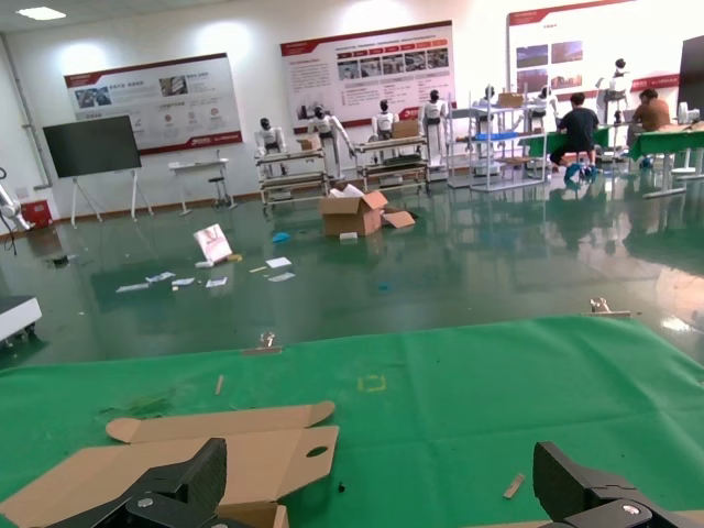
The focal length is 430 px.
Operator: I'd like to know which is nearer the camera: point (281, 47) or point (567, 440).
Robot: Point (567, 440)
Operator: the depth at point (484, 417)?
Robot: 1.7 feet
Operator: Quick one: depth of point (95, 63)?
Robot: 21.3 feet
